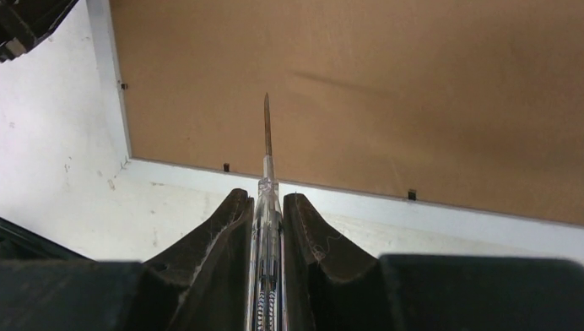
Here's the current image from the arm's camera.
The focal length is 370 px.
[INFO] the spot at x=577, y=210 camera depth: 7.6 in
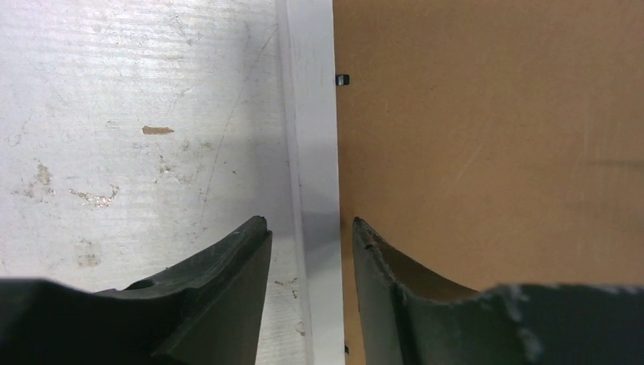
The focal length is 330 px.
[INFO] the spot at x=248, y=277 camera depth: 4.3 in
